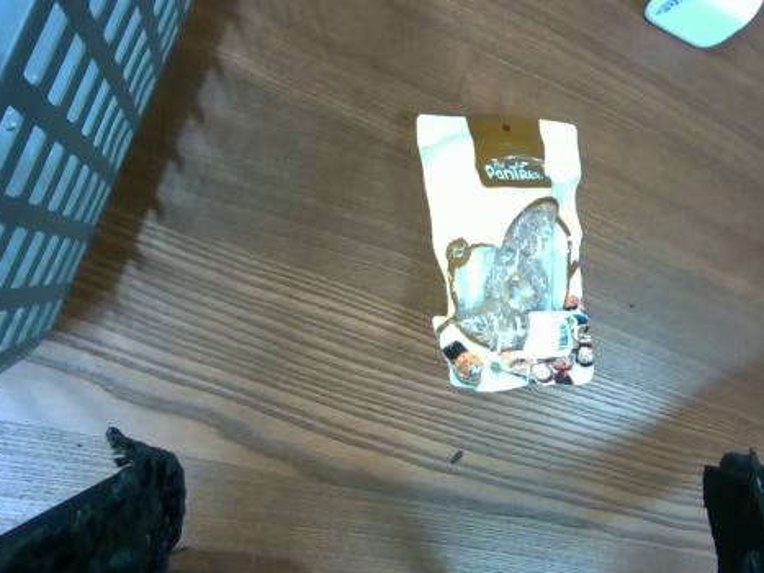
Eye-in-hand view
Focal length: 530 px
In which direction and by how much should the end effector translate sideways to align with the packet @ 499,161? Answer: Estimate: 1.6 inches to the right.
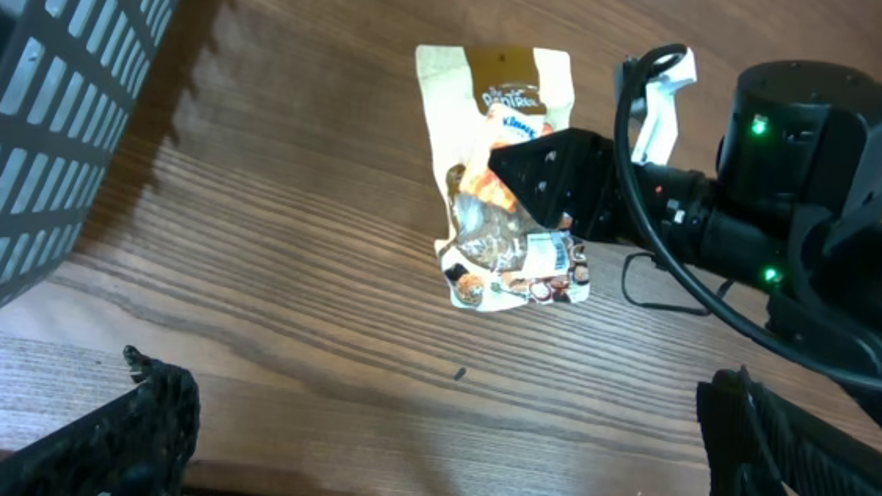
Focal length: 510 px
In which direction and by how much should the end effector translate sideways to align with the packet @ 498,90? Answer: Estimate: 1.5 inches to the right.
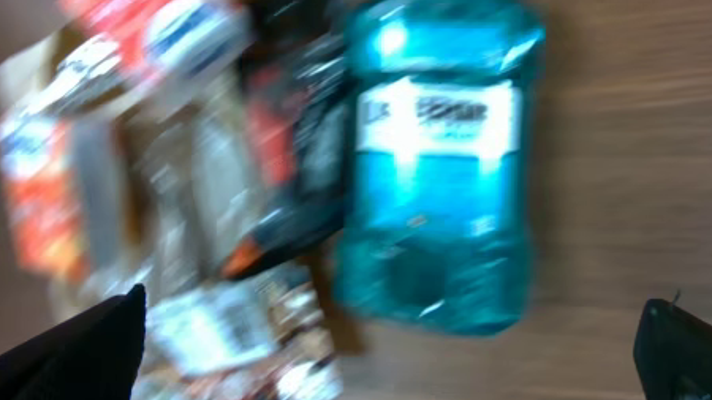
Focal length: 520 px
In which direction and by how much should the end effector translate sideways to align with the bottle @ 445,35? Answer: Estimate: 0.8 inches to the right.
